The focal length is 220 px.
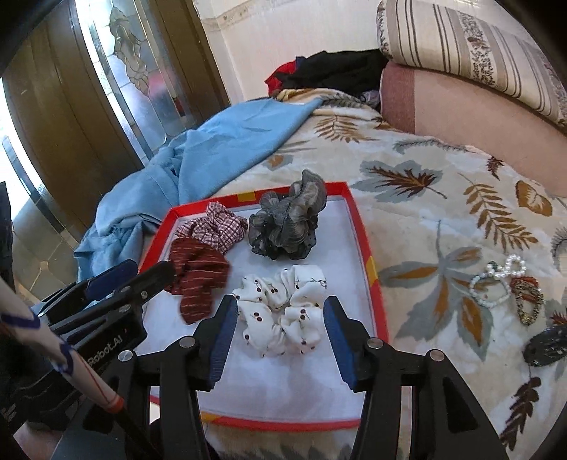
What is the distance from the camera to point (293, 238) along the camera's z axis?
0.645 ft

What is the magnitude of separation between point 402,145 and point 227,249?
0.392m

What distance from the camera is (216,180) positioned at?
369mm

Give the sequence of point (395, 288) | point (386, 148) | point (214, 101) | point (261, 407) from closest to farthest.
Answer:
point (261, 407)
point (395, 288)
point (386, 148)
point (214, 101)

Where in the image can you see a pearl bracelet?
[493, 283]

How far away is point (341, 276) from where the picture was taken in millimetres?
207

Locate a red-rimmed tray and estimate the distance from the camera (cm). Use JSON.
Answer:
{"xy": [380, 311], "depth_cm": 15.4}

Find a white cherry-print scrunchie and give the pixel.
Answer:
(280, 311)

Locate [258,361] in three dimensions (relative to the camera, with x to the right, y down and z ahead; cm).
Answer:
(-1.8, 10.0, 16.7)

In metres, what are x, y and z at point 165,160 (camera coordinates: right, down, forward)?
(-0.295, -0.217, 0.478)

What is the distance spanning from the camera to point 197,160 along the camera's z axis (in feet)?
1.363

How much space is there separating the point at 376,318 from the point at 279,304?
8.2 cm

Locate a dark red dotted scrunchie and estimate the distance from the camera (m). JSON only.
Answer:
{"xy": [198, 276], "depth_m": 0.193}

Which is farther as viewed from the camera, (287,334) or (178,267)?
(178,267)

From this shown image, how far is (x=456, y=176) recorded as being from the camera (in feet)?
0.895

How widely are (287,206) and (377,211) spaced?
0.443 ft

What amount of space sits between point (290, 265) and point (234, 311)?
0.383 feet

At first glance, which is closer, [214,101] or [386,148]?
[386,148]

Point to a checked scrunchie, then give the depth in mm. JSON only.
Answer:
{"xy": [216, 226], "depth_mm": 249}

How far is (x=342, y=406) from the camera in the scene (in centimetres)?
13.0

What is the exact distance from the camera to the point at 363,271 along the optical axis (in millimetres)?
204

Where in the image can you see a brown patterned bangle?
(528, 297)

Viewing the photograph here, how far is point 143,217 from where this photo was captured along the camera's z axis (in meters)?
0.302
